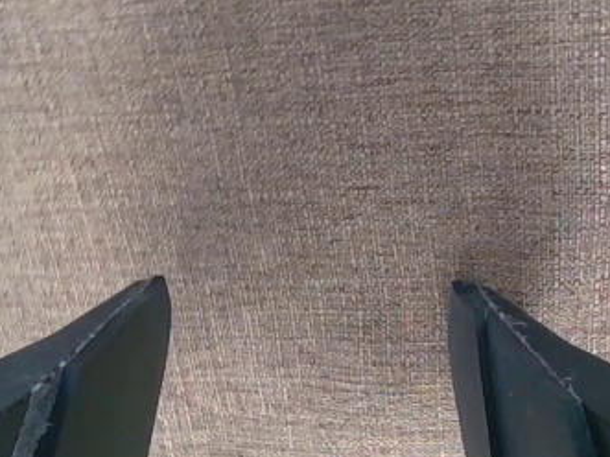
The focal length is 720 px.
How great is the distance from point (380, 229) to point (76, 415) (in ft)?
0.24

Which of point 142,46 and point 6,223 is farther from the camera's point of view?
point 6,223

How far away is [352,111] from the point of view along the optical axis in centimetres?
14.1

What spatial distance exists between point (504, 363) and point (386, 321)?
0.146 feet

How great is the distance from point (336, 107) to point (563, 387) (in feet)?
0.24

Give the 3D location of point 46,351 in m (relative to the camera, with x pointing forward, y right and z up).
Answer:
(0.104, -0.037, -0.017)

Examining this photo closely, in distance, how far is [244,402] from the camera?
0.17m

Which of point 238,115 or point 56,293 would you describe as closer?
point 238,115

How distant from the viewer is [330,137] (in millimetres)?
144

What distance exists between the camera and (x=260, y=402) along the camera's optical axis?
173 millimetres

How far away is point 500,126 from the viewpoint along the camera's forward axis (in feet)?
0.45

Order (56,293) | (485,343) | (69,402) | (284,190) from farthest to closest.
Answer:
(56,293) > (284,190) > (485,343) > (69,402)

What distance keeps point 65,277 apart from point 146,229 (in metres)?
0.03

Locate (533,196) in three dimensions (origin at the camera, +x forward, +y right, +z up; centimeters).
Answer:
(14.1, 4.5, 0.6)

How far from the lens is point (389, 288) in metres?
0.15

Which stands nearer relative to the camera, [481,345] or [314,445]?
[481,345]

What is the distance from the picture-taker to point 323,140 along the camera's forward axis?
14.4 cm

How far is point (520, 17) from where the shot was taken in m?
0.13

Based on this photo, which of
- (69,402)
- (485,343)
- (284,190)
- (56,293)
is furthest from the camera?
(56,293)

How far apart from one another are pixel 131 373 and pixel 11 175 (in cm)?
6.3

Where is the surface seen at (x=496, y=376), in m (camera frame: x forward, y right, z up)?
(0.120, 0.032, -0.025)

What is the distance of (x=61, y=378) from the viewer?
3.70 inches
